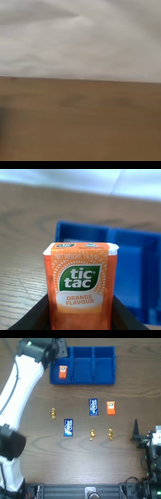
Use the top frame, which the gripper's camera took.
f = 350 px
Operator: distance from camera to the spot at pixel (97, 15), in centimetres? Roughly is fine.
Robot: 53 centimetres
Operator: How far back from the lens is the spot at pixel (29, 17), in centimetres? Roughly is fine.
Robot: 54 centimetres
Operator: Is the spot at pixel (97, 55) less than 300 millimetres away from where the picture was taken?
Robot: no
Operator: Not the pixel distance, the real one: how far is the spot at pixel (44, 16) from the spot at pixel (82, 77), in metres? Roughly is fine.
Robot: 0.11 metres
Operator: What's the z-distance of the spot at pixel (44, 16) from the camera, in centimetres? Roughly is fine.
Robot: 54 centimetres
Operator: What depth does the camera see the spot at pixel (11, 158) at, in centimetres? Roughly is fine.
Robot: 37 centimetres
